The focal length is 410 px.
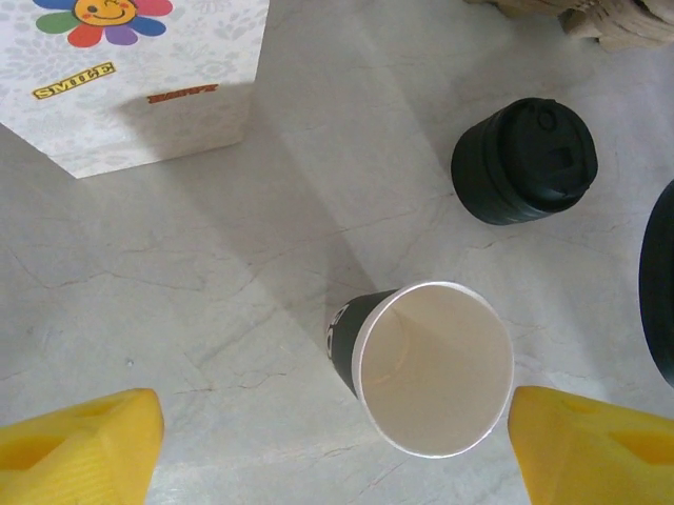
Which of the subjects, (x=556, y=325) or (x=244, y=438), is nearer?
(x=244, y=438)

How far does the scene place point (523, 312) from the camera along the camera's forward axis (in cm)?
35.2

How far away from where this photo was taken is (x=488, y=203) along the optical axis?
31.5cm

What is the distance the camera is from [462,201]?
339 millimetres

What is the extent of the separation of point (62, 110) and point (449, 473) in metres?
0.35

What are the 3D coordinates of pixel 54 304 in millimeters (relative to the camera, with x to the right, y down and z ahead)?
(-173, 32, 256)

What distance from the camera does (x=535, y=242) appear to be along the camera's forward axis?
1.181ft

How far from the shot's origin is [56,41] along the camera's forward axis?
0.14m

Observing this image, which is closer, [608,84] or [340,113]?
[340,113]

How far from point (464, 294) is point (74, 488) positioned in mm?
190

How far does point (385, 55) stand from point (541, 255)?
216mm

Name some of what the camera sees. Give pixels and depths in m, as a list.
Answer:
- cup [433,368]: 0.274 m
- white paper bag [136,74]: 0.172 m

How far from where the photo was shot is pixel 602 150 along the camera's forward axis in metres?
0.39

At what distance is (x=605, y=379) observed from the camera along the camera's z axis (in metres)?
0.37

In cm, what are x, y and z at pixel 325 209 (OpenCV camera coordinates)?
(-0.4, -3.3, 30.9)

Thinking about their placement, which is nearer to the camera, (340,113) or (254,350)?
(254,350)

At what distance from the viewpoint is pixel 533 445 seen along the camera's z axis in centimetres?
8.4

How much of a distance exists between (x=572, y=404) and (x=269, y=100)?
11.01 inches
